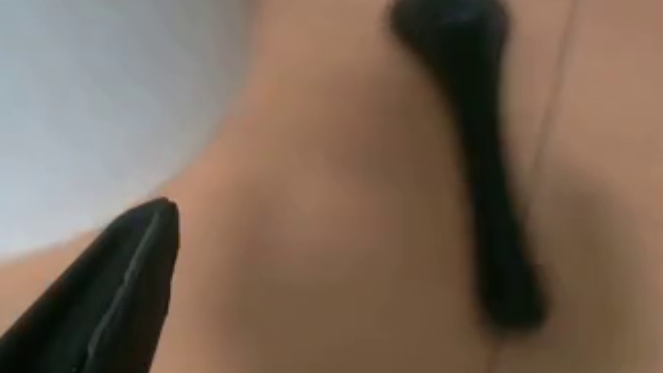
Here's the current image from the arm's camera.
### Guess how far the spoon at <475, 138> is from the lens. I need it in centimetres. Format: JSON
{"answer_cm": 20.5}

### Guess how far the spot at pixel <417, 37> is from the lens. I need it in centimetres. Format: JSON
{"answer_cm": 22.8}

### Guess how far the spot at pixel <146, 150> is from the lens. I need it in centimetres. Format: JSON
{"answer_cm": 20.4}

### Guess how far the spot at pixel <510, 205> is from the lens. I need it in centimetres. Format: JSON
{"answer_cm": 19.8}

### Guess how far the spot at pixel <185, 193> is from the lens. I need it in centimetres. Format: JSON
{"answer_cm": 21.2}

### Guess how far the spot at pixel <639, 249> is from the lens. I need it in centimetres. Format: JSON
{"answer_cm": 19.5}

